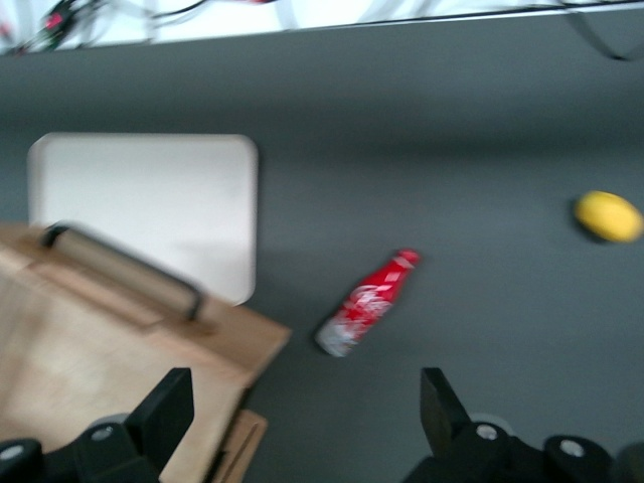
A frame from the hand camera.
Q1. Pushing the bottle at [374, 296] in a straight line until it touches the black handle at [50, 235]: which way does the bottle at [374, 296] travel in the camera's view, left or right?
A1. left

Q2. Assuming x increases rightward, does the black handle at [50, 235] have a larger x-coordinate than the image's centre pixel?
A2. no

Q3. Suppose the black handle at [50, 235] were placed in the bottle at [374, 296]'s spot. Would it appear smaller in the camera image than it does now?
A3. yes

